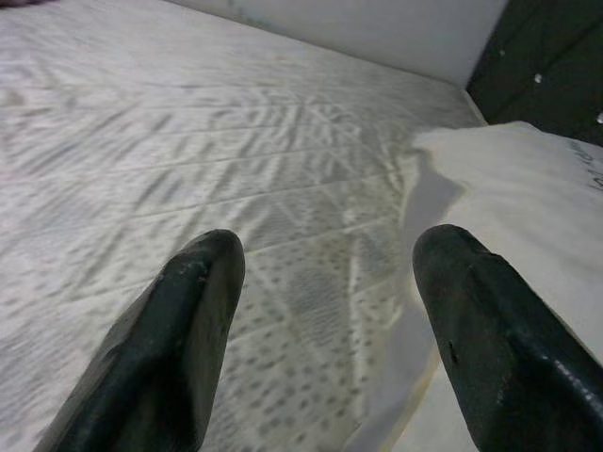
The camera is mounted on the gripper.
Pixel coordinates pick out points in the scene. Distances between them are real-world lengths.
the point at [62, 293] distance from the point at [545, 226]: 45.5 centimetres
Euclidean the point at [101, 92]–the point at [366, 159]: 49.3 centimetres
measured depth of the point at [154, 249]: 42.7 centimetres
deeper of the point at [156, 168] and the point at [366, 159]: the point at [366, 159]
the point at [101, 92] depth value: 68.1 centimetres
the point at [230, 396] camera range: 32.2 centimetres
camera range to the point at [62, 293]: 35.8 centimetres
